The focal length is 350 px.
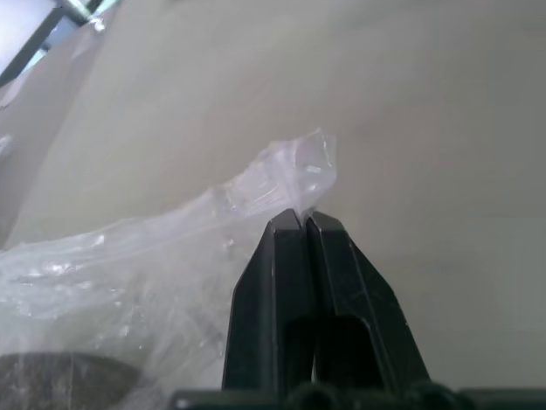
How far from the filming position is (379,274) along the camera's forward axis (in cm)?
7.1

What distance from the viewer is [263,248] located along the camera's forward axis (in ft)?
0.245

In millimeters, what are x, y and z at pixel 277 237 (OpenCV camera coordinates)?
(1, 7, 75)

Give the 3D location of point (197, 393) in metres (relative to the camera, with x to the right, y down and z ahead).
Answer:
(-0.012, 0.031, 0.055)

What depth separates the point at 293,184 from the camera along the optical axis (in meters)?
0.107

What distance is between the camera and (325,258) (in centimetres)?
6.6

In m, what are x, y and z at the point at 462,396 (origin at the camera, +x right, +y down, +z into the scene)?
(0.032, 0.032, 0.057)

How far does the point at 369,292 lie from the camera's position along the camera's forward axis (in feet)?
0.215

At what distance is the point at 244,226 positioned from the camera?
109mm

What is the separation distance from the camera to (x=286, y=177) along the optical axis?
11.1 centimetres

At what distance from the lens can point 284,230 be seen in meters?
0.078

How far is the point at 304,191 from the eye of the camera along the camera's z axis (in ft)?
0.337
